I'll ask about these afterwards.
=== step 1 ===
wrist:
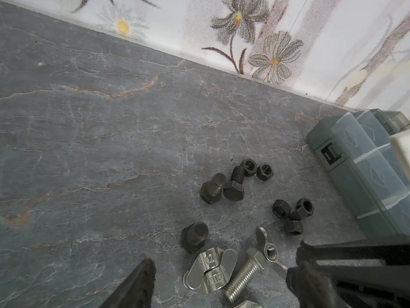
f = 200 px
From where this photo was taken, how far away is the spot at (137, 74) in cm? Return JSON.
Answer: {"answer_cm": 31}
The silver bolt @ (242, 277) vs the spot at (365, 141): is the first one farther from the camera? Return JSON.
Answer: {"answer": false}
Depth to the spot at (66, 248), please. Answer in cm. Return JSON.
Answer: {"answer_cm": 18}
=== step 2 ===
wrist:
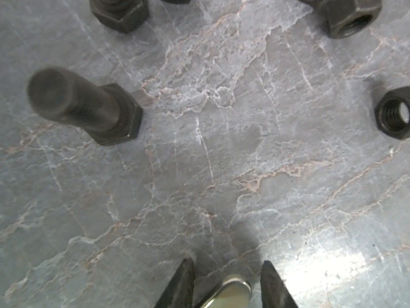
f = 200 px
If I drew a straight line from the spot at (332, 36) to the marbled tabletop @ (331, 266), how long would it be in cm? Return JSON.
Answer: {"answer_cm": 11}
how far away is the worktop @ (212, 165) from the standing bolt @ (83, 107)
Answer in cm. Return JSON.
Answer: {"answer_cm": 6}
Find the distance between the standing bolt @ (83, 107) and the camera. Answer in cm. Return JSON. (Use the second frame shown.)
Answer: {"answer_cm": 7}
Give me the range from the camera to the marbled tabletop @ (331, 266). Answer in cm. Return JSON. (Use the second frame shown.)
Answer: {"answer_cm": 10}
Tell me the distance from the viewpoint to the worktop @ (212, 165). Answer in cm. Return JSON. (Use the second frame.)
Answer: {"answer_cm": 10}
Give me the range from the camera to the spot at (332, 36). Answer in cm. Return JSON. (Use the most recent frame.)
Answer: {"answer_cm": 10}
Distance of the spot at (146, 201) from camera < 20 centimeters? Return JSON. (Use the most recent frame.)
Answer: {"answer": true}
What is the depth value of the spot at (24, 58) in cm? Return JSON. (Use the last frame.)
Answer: {"answer_cm": 11}
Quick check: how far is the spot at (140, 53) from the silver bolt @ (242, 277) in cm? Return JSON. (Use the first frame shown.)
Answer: {"answer_cm": 33}
